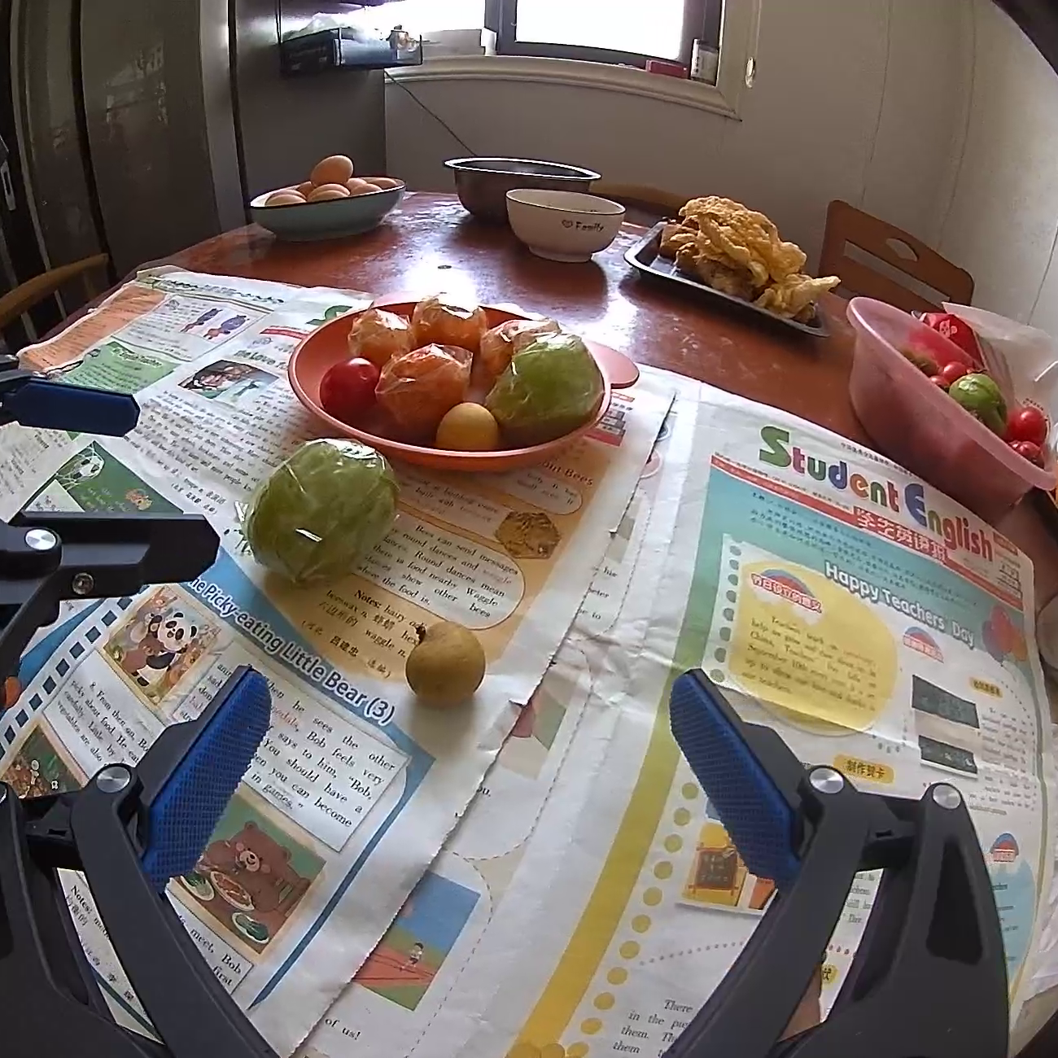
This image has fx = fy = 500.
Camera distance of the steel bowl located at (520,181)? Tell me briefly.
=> From the lens, the steel bowl located at (520,181) is about 431 millimetres away.
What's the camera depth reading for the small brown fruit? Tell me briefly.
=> The depth of the small brown fruit is 134 millimetres.
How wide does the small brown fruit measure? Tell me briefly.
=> The width across the small brown fruit works out to 22 millimetres.
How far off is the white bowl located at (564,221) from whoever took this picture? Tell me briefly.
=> The estimated depth of the white bowl located at (564,221) from the camera is 365 millimetres.
